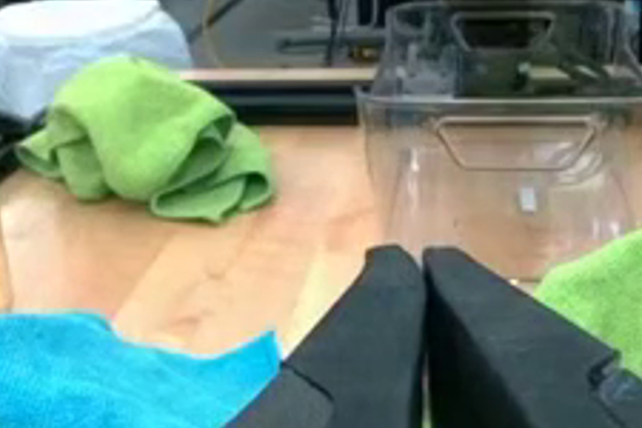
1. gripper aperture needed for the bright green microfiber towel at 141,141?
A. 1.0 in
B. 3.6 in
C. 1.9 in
B
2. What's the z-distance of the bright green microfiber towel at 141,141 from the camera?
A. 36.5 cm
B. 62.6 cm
B
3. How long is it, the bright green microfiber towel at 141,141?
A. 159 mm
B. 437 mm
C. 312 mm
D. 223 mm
A
